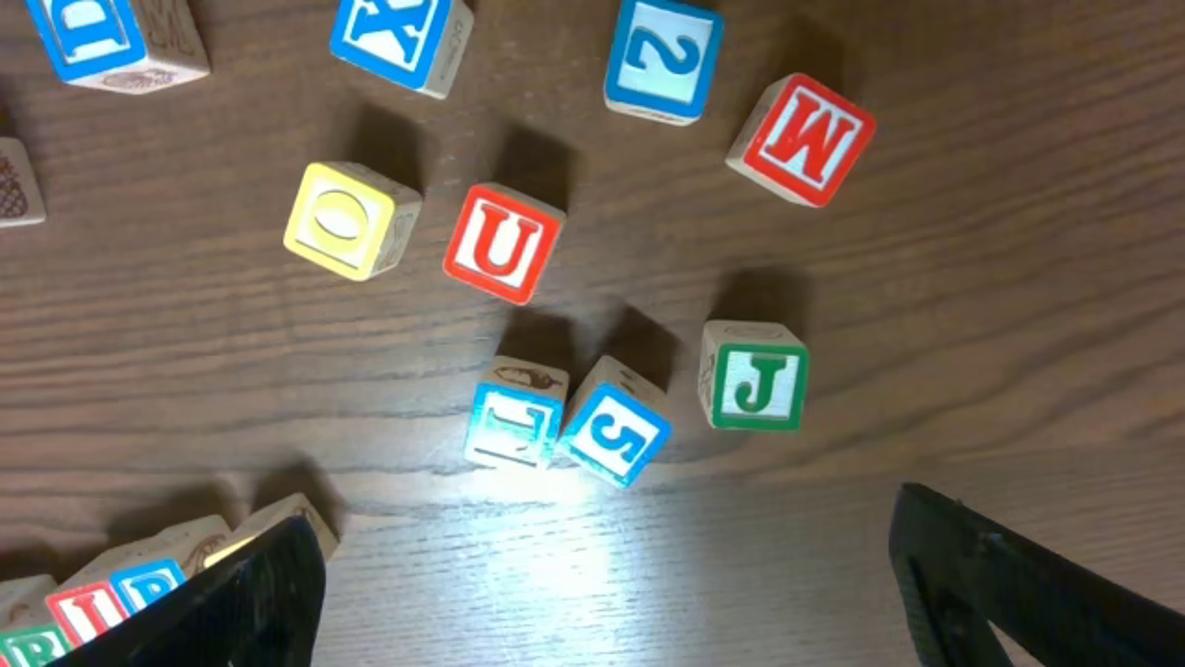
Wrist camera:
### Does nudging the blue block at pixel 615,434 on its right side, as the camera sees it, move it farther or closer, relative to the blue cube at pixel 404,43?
closer

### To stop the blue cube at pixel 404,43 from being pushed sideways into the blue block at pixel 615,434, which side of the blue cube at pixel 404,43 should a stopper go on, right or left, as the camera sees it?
right

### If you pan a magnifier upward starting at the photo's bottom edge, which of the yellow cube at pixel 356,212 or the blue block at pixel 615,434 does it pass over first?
the blue block

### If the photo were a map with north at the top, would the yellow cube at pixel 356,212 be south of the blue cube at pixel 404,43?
yes

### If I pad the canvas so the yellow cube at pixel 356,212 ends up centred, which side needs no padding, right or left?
right

